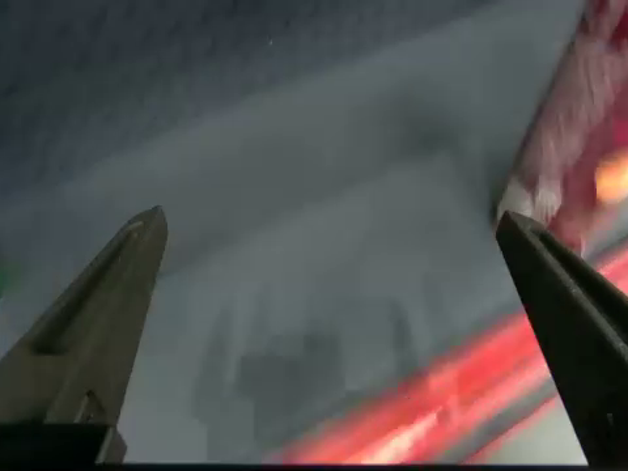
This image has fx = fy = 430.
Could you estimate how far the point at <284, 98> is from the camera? That's 0.429 metres.
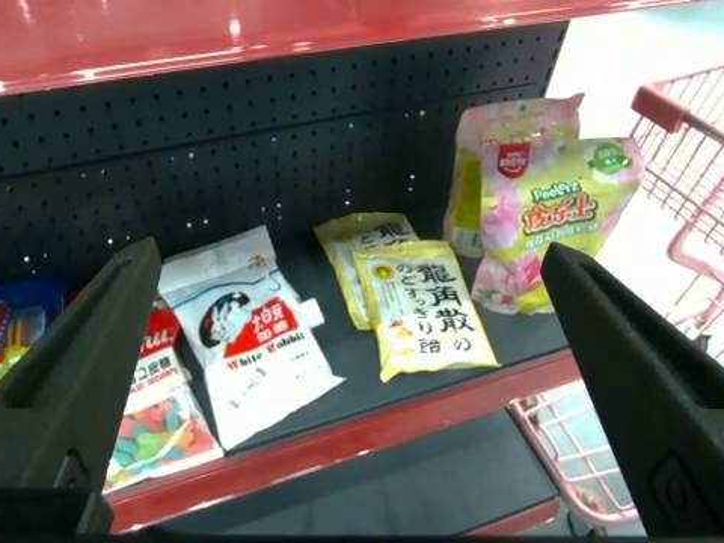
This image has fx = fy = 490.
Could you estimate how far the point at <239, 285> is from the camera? That's 0.557 metres.
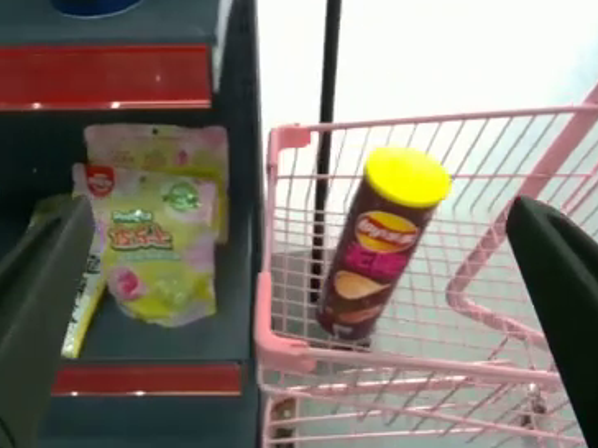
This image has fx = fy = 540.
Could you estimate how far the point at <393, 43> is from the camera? That's 2.400 metres.
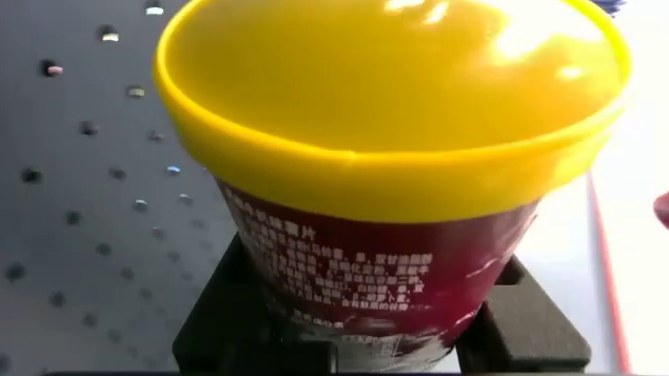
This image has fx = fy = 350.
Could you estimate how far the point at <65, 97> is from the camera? That's 0.128 metres.
